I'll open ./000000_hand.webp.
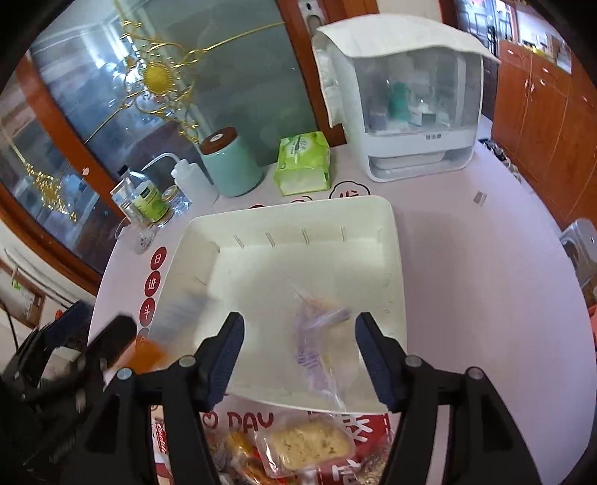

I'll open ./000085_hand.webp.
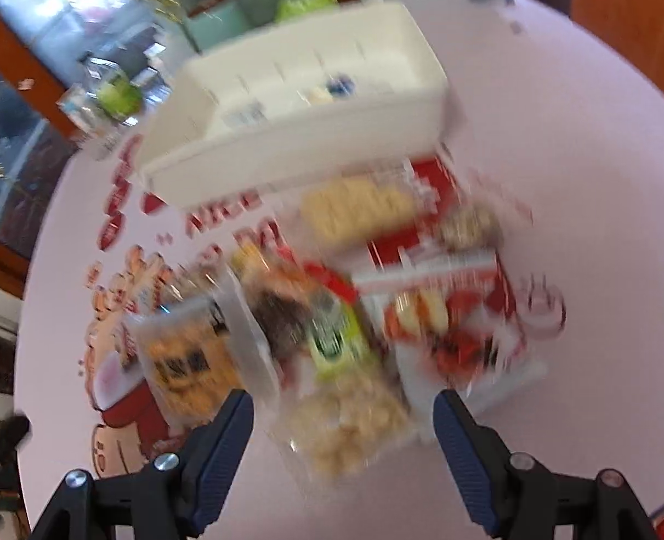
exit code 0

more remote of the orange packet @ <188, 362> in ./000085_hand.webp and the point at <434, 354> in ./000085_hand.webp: The orange packet @ <188, 362> in ./000085_hand.webp.
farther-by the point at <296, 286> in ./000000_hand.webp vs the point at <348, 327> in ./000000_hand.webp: 5.1 cm.
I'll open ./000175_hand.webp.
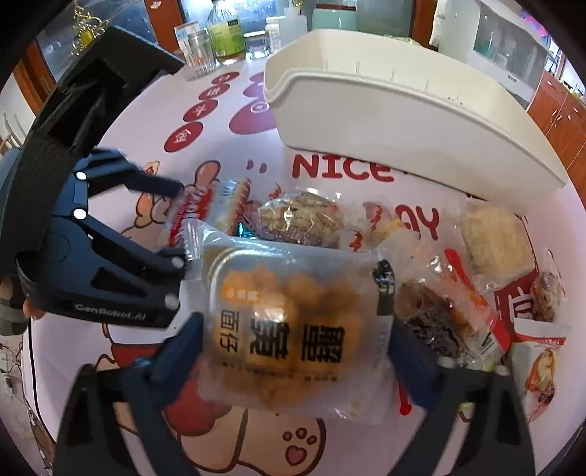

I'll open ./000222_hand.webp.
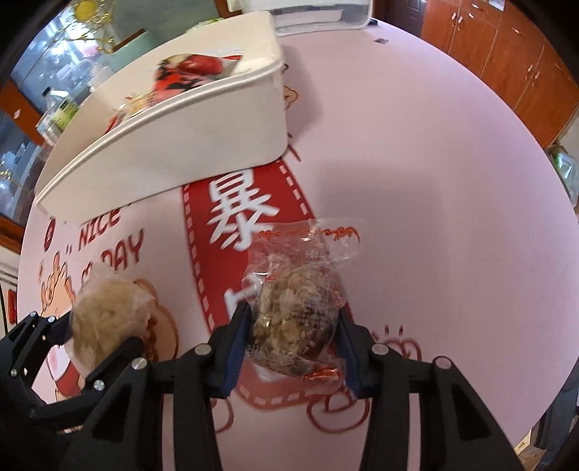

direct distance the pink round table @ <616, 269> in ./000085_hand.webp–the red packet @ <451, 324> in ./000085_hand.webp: 16.8 cm.
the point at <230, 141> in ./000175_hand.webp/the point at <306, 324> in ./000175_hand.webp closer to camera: The point at <306, 324> in ./000175_hand.webp.
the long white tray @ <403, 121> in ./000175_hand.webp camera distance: 12.9 cm.
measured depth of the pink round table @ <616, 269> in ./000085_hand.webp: 20.0 cm.
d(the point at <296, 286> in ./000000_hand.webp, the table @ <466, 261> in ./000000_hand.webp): 25.9 cm.
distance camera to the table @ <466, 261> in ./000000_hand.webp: 27.0 cm.
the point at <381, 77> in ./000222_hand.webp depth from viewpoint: 19.9 cm.
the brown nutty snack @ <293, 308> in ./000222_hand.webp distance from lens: 9.7 cm.
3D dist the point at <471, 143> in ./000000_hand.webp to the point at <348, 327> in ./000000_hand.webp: 38.6 cm.
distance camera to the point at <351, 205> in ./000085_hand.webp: 25.1 cm.
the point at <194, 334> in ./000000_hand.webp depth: 32.7 cm.
